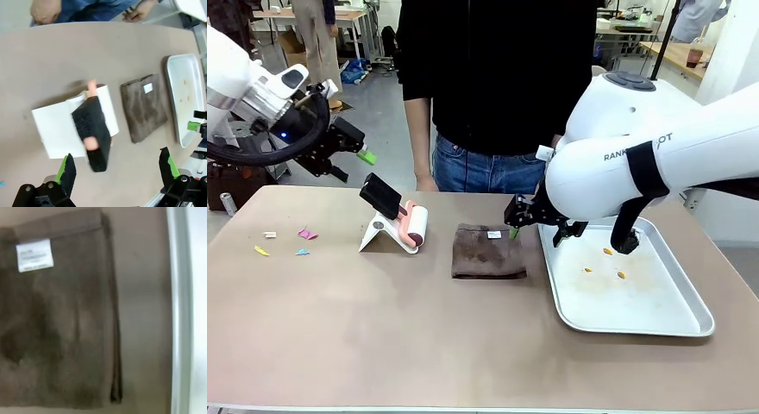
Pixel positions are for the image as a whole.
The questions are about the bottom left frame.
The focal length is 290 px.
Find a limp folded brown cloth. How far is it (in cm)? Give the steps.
Position in the image: (36, 316)
Opposite edges: (24, 224), (44, 406)
Apparent span = sqrt((44 - 24)**2 + (406 - 224)**2) = 183 px
True span ~ 15.9 cm
Distance = focal length * true span / apparent span = 290 * 15.9 / 183 = 25.2 cm
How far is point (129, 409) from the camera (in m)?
0.247
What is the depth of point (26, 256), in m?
0.231
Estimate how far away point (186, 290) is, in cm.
20.7
